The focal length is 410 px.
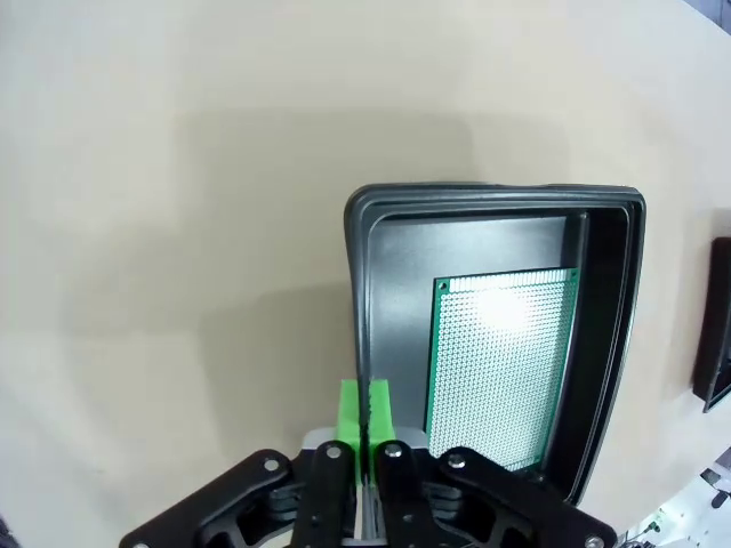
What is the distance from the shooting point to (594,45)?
0.215m

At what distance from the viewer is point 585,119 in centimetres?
22.4

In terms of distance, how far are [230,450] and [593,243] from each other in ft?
0.693

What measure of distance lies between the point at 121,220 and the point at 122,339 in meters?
0.058

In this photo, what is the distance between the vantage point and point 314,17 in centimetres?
17.0

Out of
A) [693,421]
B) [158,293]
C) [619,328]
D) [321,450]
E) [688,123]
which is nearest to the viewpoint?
[321,450]

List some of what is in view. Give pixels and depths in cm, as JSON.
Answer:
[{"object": "pale green BCB", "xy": [501, 364], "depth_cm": 17.3}]

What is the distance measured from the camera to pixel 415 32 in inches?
7.26

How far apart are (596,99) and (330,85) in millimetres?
176

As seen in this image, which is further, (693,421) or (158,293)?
(693,421)

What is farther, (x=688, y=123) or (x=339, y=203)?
(x=688, y=123)

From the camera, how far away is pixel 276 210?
0.186 meters

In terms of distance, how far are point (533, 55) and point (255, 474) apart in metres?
0.249

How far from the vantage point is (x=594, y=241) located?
0.162 m

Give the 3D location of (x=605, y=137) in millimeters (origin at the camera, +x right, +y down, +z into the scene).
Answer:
(160, -95, 231)

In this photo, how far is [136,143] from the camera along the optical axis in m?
0.160

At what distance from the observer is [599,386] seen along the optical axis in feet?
0.547

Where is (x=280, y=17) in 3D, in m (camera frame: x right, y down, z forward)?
(-0.041, -0.125, 0.165)
